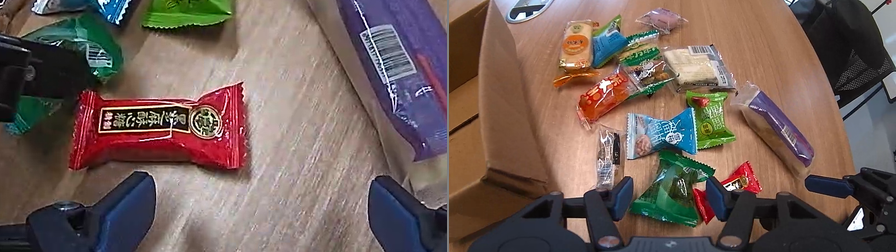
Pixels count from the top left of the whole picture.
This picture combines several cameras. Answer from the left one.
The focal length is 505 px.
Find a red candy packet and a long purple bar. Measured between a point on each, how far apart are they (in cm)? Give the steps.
Red candy packet: pixel (161, 133), depth ≈ 19.2 cm
Long purple bar: pixel (402, 49), depth ≈ 18.7 cm
Difference across the image ≈ 9.8 cm
Depth difference = 19.2 - 18.7 = 0.5 cm
Distance = sqrt(difference across the image^2 + depth difference^2) = sqrt(9.8^2 + 0.5^2) = 9.8 cm
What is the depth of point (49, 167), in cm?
20.5
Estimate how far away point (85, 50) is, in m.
0.201
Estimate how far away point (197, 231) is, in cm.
19.0
